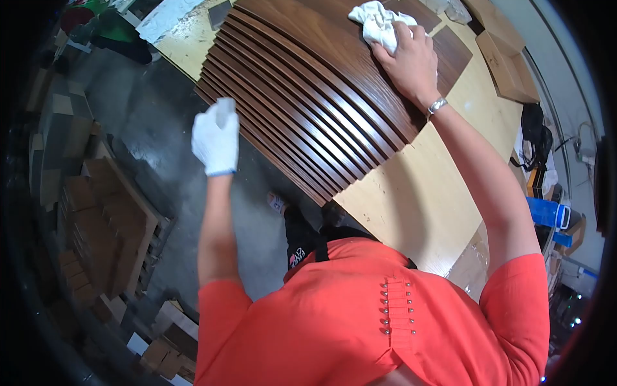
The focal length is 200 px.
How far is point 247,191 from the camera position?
1262 millimetres

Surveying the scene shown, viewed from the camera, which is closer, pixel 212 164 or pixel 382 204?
pixel 212 164

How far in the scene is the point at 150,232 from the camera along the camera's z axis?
114.5cm

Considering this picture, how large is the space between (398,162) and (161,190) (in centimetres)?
157.7

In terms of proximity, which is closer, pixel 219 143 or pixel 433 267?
pixel 219 143

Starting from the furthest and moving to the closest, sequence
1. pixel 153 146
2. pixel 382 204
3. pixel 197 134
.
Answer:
pixel 153 146, pixel 382 204, pixel 197 134

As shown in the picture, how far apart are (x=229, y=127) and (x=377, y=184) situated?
1.103 feet

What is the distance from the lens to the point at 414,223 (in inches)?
17.55

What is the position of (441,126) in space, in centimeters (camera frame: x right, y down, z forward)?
(18.5, -9.1, 22.1)

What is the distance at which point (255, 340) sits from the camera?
0.165m

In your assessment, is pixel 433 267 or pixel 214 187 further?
pixel 433 267

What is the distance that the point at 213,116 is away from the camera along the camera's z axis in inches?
12.81

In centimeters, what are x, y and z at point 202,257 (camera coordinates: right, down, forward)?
(-18.5, 11.3, 30.0)

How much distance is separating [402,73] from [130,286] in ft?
7.393

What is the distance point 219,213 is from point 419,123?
367 millimetres

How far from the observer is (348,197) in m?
0.434

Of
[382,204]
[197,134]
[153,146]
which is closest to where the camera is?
[197,134]

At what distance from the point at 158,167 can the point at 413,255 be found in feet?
5.546

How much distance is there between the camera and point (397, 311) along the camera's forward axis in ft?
0.595

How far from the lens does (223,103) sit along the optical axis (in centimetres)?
33.4

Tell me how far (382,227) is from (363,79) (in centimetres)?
32.6

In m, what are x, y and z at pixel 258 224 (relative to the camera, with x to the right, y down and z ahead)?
(-0.338, 0.211, 1.308)

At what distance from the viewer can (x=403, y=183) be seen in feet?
1.430
